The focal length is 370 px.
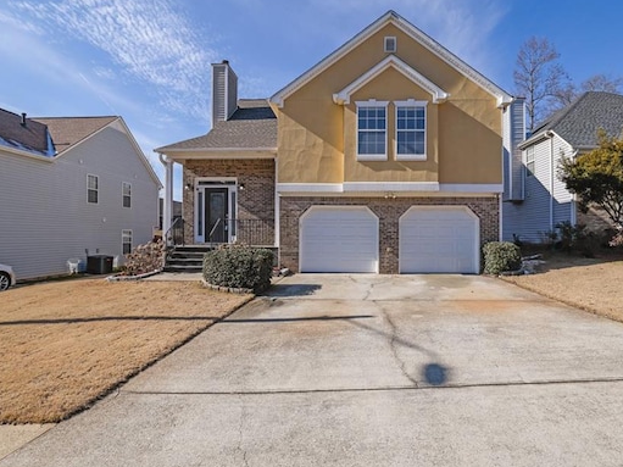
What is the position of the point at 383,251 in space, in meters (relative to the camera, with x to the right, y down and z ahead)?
(2.56, 0.63, 12.87)

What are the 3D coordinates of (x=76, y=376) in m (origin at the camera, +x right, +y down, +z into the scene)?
(-2.74, 1.67, 4.65)

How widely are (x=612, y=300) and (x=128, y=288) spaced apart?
1167cm

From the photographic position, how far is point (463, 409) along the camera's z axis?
3.54 metres

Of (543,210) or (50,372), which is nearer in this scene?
(50,372)

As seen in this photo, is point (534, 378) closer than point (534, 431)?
No

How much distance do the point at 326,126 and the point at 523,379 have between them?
425 inches

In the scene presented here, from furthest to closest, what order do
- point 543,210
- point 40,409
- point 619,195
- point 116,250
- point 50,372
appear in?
point 116,250 > point 543,210 > point 619,195 > point 50,372 > point 40,409

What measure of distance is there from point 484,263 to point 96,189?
19906 millimetres

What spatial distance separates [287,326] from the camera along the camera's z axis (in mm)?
6765

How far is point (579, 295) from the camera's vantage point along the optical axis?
322 inches

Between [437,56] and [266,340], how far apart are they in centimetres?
1180

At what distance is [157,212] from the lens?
2710 centimetres

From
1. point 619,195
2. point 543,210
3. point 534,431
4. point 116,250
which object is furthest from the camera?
point 116,250

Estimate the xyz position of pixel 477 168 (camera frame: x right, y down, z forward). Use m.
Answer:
(5.86, -2.29, 12.59)

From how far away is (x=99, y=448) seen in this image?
3283mm

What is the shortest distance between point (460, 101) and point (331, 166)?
5134 mm

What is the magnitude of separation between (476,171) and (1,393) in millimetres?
12927

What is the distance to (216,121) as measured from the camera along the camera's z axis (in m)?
16.7

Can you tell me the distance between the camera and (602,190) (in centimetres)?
1240

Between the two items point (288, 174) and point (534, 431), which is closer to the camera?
point (534, 431)

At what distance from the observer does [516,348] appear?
5131mm

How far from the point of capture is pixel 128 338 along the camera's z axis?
6.05 metres
